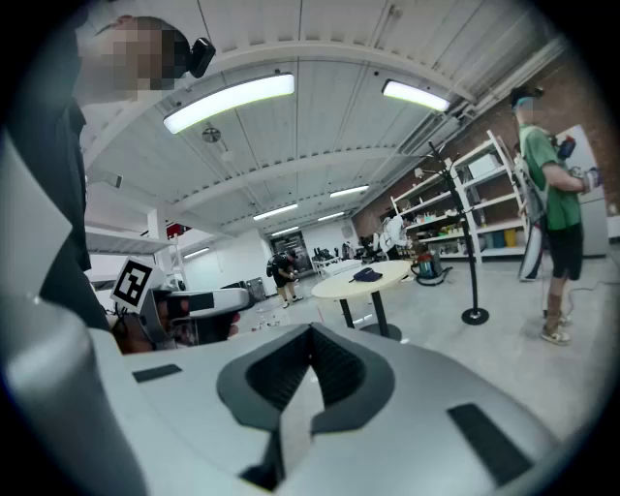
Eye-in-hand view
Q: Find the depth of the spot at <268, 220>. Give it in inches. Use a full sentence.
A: The depth of the spot at <268, 220> is 199.8 inches.
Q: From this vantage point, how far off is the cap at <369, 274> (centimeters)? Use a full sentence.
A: The cap at <369, 274> is at a depth of 112.0 centimeters.
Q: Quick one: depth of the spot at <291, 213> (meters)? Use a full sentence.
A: The distance from the camera to the spot at <291, 213> is 5.173 meters.
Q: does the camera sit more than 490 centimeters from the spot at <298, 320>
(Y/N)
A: N
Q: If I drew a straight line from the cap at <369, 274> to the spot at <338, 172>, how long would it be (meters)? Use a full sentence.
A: Going straight from the cap at <369, 274> to the spot at <338, 172> covers 3.296 meters.
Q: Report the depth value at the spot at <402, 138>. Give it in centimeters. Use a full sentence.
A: Measured from the camera, the spot at <402, 138> is 243.4 centimeters away.
